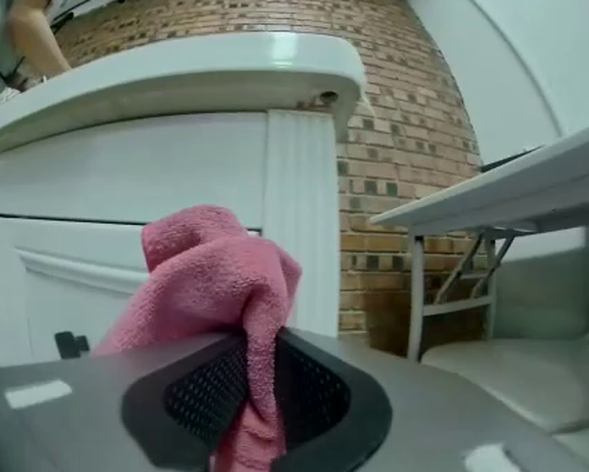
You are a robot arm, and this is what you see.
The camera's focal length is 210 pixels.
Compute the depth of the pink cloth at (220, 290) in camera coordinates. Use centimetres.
9.4 centimetres
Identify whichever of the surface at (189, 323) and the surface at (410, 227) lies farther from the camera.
the surface at (410, 227)
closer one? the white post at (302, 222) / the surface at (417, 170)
the white post at (302, 222)
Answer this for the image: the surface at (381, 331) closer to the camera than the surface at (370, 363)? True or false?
false
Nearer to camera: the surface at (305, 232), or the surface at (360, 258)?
the surface at (305, 232)
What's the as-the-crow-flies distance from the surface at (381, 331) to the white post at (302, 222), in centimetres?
62.7 centimetres
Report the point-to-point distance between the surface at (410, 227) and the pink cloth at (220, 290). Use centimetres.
54.4 centimetres
